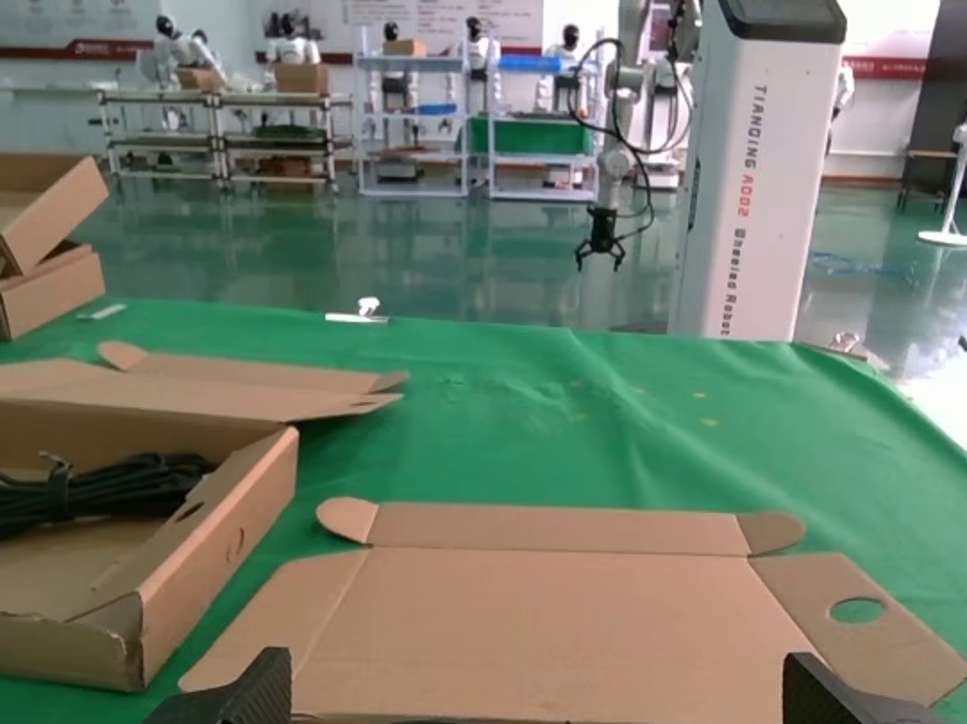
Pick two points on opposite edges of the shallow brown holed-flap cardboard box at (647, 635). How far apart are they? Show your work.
True size ≈ 33.5 cm
Endpoints: (237, 622), (948, 645)
Apparent size = √((948 − 237)² + (645 − 622)²) = 711 px
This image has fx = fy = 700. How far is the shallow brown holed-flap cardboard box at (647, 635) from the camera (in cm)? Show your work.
Depth = focal length × true size ÷ apparent size = 700 × 33.5 ÷ 711 = 33.0 cm
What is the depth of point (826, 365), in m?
0.688
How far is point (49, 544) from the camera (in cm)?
39.7
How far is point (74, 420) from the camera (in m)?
0.461
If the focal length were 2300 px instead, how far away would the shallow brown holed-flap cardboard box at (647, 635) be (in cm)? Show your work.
Depth = focal length × true size ÷ apparent size = 2300 × 33.5 ÷ 711 = 108.4 cm
